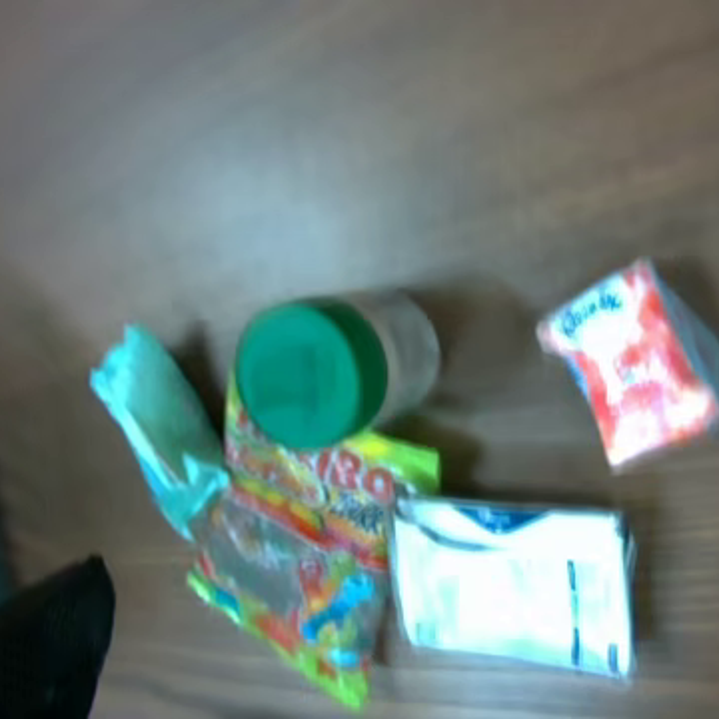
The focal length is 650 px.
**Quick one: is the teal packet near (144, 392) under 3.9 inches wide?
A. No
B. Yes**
B. Yes

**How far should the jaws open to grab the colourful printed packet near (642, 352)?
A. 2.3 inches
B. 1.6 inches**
A. 2.3 inches

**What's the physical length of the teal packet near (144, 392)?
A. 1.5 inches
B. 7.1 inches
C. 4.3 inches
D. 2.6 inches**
C. 4.3 inches

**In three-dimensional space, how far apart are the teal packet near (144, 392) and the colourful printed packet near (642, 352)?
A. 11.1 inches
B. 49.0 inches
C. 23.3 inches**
A. 11.1 inches

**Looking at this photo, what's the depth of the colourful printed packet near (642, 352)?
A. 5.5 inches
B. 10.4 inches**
B. 10.4 inches

